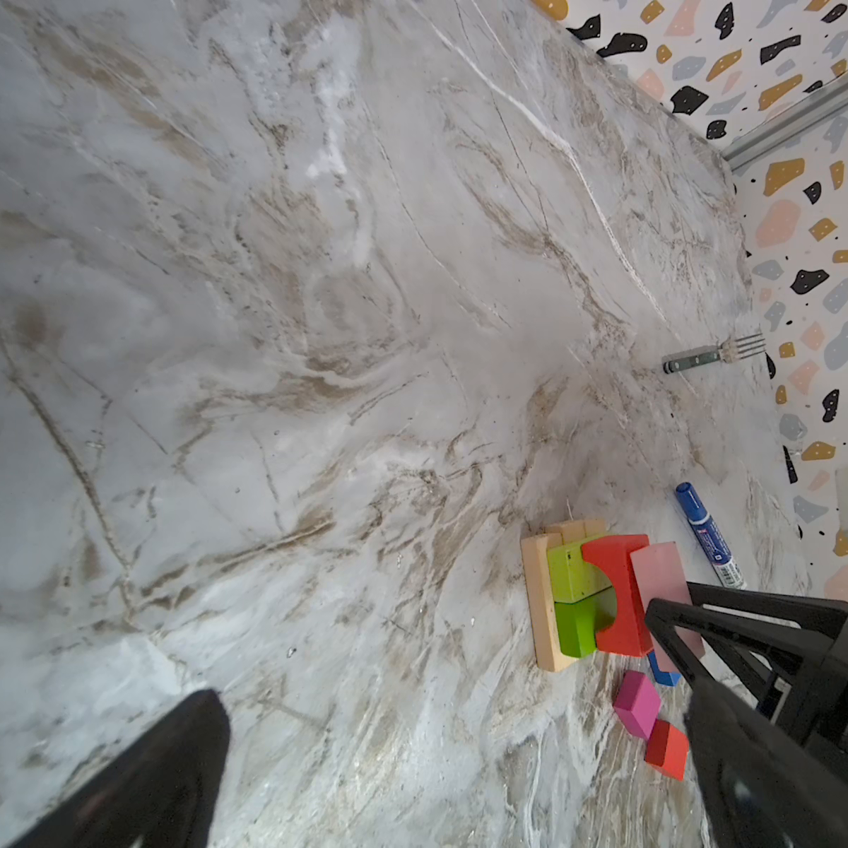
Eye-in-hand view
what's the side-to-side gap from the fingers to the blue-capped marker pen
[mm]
225 right
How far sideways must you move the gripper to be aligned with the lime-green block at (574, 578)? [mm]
71 right
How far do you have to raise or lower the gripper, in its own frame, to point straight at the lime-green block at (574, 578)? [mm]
108 down
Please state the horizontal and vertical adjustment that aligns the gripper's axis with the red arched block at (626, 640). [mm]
97 right / 128 down
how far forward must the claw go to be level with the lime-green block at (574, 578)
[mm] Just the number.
161
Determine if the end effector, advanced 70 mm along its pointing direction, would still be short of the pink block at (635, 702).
yes
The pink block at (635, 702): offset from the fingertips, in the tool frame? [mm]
124 right / 211 down / 161 forward
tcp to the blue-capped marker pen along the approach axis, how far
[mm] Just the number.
298
